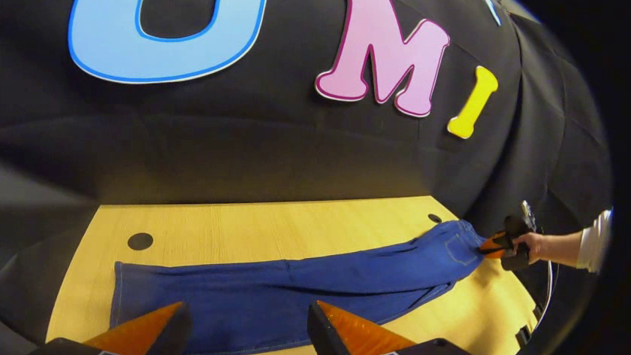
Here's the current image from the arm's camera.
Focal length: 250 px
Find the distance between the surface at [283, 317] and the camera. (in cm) Its depth is about 31.9 cm.
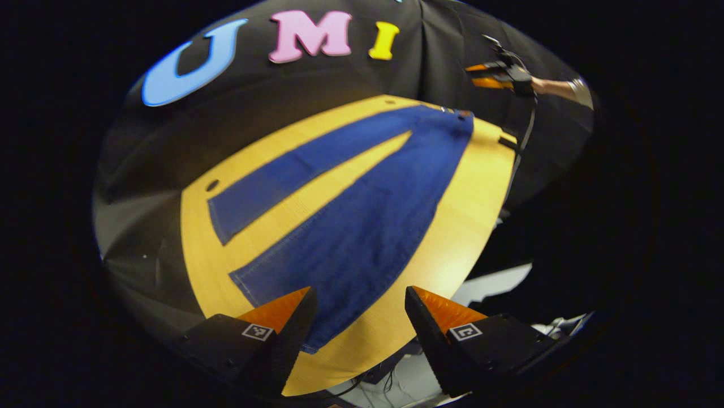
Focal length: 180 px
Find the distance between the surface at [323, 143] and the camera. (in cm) Its depth is about 43.5 cm.
